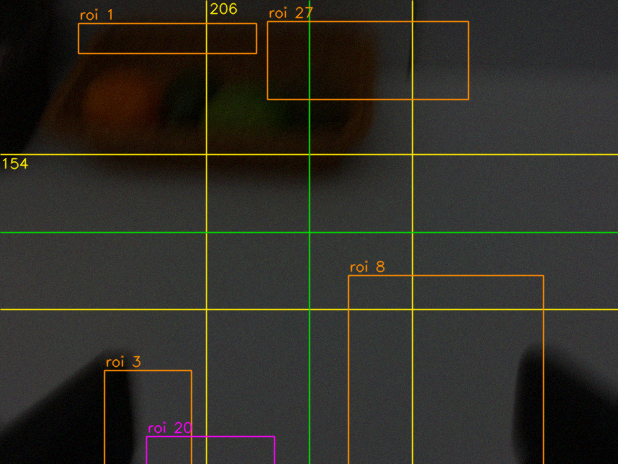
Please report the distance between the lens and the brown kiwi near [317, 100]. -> About 54.0 centimetres.
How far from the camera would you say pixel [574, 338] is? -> About 43.5 centimetres.
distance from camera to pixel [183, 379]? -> About 42.0 centimetres.
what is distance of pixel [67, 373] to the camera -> About 42.4 centimetres.
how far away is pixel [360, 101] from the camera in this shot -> About 54.8 centimetres.
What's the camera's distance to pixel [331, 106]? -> About 54.0 centimetres.
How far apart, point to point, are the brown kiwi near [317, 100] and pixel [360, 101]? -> About 4.1 centimetres.
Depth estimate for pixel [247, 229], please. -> About 51.5 centimetres.
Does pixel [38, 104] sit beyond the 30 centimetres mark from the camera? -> Yes.
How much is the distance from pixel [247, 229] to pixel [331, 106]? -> About 13.8 centimetres.
